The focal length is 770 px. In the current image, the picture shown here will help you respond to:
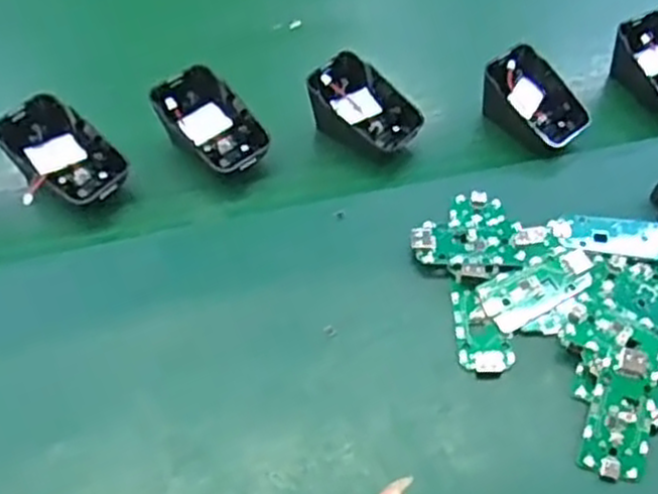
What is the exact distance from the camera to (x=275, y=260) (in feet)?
1.469

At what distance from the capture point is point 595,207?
18.51 inches

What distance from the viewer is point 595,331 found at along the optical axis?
38.4 centimetres

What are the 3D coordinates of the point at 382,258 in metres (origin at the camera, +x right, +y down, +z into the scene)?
(0.032, 0.007, 0.438)

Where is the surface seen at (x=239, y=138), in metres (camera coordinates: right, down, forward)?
(-0.051, -0.064, 0.486)

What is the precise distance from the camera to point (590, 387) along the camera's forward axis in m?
0.375

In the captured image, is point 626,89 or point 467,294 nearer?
point 467,294

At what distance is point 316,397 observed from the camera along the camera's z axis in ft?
1.273

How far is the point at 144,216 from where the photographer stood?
482 millimetres

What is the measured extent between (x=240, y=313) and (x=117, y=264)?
80mm

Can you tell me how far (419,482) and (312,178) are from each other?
202mm

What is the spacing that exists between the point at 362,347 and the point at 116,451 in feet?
0.422

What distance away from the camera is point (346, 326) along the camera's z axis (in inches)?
16.32

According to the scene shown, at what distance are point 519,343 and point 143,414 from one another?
7.60 inches

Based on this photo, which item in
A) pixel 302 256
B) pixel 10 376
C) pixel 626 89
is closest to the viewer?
pixel 10 376

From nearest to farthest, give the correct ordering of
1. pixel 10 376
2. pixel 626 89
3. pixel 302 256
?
pixel 10 376, pixel 302 256, pixel 626 89

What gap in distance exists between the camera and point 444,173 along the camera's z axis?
483 millimetres

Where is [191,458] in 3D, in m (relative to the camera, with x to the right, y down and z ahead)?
(-0.063, 0.101, 0.373)

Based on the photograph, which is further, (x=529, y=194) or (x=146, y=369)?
(x=529, y=194)

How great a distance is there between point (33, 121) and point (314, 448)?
25.4cm

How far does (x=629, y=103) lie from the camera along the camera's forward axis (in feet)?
1.712

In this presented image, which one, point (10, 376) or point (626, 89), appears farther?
point (626, 89)

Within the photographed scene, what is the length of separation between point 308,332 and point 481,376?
94 mm
